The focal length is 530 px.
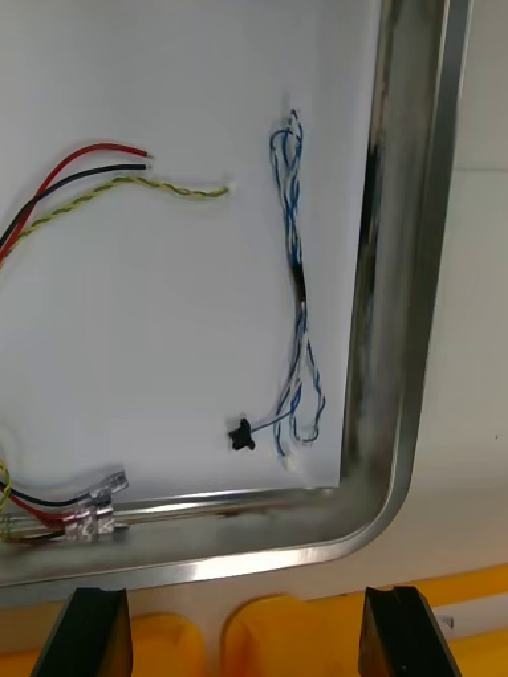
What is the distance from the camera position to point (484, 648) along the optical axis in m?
0.240

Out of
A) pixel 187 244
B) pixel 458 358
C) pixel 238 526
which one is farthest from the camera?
pixel 458 358

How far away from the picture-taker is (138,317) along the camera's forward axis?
217mm

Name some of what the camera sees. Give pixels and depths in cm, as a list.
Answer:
- tray (377, 510): 24.0 cm

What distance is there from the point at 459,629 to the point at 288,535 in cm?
10.8

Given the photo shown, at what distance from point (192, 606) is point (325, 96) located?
25.0 cm

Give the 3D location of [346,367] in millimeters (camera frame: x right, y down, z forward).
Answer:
(44, 14, 248)

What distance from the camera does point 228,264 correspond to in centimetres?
22.0

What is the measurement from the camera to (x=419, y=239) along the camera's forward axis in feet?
0.684

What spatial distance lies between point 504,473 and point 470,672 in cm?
10.9

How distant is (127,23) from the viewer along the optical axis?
0.188m

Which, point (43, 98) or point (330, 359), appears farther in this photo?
point (330, 359)

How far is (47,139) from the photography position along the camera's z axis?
0.191 m

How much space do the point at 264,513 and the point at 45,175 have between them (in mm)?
173

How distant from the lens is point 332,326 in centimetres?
24.1

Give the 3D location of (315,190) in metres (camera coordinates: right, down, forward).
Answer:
(0.026, -0.062, 0.222)

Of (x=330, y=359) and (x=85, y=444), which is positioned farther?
(x=330, y=359)

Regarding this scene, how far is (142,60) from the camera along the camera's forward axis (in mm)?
192
